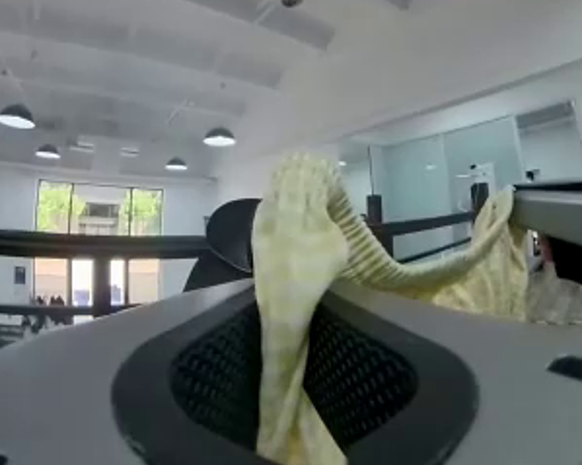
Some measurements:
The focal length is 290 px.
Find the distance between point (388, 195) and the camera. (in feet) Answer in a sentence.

The image puts point (388, 195) at a depth of 19.6 ft.

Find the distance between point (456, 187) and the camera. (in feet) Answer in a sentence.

The image puts point (456, 187) at a depth of 15.8 ft.

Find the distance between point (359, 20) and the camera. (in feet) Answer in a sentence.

The image puts point (359, 20) at a depth of 11.3 ft.

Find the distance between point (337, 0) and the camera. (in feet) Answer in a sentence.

The image puts point (337, 0) at a depth of 9.9 ft.

